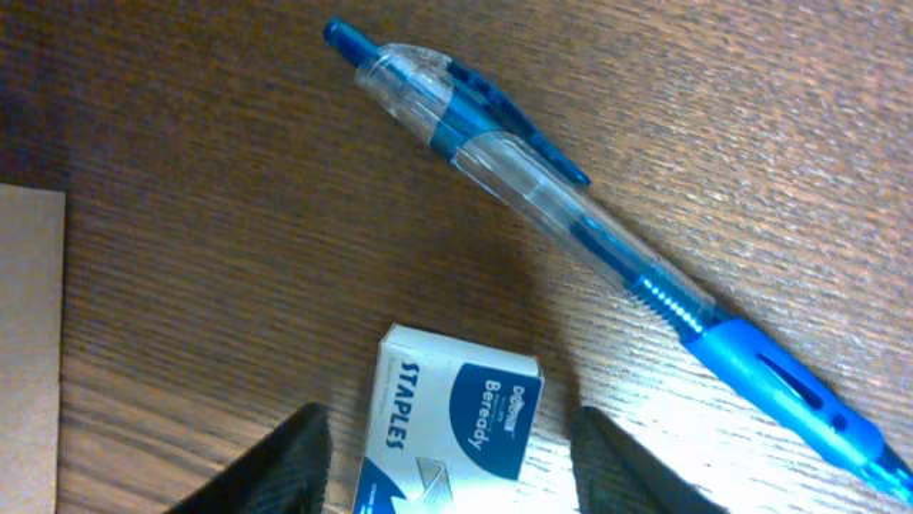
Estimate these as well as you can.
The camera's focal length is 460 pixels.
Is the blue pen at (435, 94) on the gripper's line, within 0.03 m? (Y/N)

N

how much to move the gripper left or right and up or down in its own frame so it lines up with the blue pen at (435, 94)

0.3 cm left / 6.3 cm up

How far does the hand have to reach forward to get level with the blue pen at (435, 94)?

1.6 cm

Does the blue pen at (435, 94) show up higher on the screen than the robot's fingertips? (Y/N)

Y

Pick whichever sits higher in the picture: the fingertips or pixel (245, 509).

the fingertips

